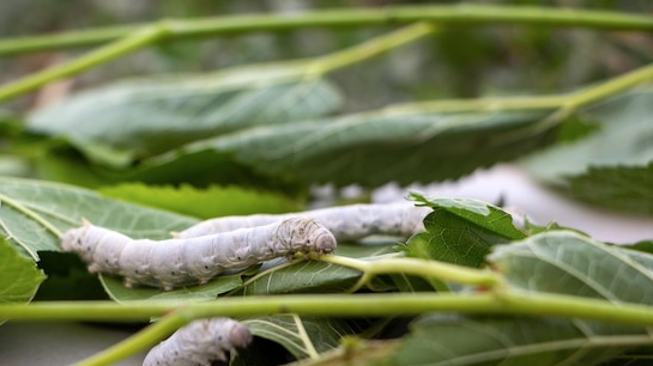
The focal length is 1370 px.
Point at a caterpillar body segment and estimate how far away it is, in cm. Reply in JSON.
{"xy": [194, 250], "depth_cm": 31.6}
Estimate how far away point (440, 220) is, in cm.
29.6
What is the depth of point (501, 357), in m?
0.266
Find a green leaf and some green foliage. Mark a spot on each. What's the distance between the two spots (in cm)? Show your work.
Green leaf: at (354, 150), depth: about 41.4 cm
Green foliage: at (186, 108), depth: about 45.5 cm
Offset in the image plane: about 5.6 cm
Depth offset = 45.5 - 41.4 = 4.1 cm
Distance = sqrt(offset in the image plane^2 + depth offset^2) = sqrt(5.6^2 + 4.1^2) = 6.9 cm
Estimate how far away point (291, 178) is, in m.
0.409
